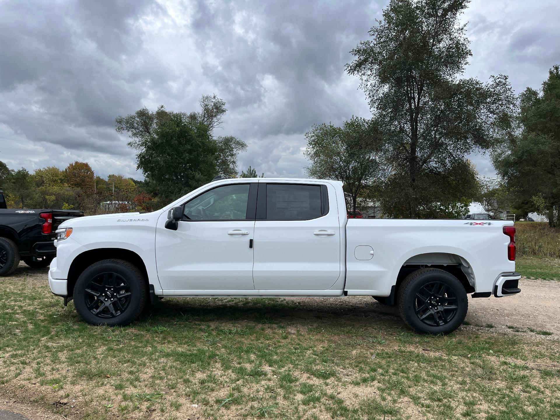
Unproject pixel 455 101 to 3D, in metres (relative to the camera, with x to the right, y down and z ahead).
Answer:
(8.90, -5.50, 20.50)

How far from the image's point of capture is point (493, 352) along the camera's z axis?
15.0 ft

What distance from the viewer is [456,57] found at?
69.7 ft

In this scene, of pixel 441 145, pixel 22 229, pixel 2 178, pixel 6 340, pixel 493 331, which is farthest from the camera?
pixel 2 178

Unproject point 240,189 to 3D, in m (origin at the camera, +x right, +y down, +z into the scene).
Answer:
(-0.51, -0.27, 5.30)

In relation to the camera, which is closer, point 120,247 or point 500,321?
point 120,247

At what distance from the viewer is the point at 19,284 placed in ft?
26.0

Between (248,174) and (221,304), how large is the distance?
31.6m

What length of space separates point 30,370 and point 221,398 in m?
1.93

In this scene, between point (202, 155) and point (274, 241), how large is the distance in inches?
1461

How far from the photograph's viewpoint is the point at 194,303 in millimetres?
6746

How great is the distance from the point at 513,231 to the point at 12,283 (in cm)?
875

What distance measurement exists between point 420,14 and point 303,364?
2225 cm

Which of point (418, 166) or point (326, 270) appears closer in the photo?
point (326, 270)

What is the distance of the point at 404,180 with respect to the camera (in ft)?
70.2

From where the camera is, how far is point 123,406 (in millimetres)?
3158

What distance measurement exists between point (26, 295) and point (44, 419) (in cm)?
455

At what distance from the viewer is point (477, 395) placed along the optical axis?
11.4 feet

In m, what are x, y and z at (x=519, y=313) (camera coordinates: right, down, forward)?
(3.89, 1.69, 6.57)

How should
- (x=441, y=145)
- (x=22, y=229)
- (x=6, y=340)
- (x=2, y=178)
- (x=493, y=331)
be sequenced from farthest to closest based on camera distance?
(x=2, y=178)
(x=441, y=145)
(x=22, y=229)
(x=493, y=331)
(x=6, y=340)

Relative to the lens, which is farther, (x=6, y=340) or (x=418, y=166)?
(x=418, y=166)

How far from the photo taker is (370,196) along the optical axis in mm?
30969

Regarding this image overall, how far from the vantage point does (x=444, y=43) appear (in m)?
21.6
